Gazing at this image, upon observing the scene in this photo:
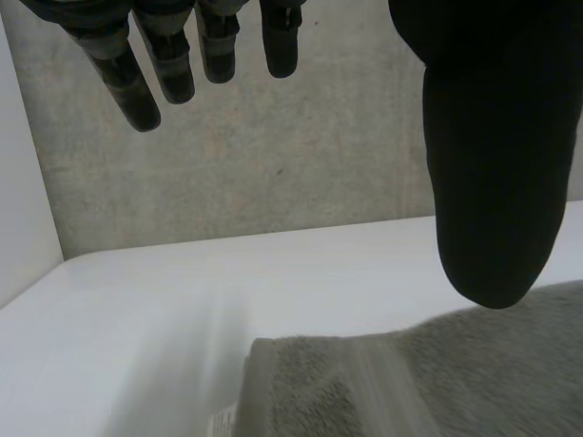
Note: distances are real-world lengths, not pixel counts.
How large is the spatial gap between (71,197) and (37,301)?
0.198 m

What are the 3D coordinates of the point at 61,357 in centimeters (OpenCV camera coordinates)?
(-20.1, 12.2, 32.5)

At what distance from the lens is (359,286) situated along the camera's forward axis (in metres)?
0.431

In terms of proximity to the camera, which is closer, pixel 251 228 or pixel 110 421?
pixel 110 421

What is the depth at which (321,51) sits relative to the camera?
0.565 metres

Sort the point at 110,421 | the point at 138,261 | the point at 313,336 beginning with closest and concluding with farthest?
the point at 110,421 → the point at 313,336 → the point at 138,261

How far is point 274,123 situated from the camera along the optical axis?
58.6 cm

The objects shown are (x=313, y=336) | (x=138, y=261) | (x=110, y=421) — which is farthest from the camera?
(x=138, y=261)

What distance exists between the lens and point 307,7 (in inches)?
21.55

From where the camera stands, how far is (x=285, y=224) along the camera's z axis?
24.76 inches

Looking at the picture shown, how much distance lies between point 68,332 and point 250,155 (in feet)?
1.146

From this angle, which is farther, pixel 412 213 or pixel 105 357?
pixel 412 213

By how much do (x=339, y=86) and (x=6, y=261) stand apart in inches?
20.31

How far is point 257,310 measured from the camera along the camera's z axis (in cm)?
38.3

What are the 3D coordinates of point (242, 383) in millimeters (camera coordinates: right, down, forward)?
(-37, 124, 279)

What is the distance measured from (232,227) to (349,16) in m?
0.374

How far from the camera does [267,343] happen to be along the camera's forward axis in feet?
1.075

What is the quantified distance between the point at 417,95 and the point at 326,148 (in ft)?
0.554

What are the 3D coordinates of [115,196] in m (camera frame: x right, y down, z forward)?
(-0.278, -0.035, 0.590)

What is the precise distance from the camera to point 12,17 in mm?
514

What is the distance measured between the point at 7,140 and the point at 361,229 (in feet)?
1.711

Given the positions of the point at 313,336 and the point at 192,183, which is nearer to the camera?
the point at 313,336

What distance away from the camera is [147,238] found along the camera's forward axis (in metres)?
0.612
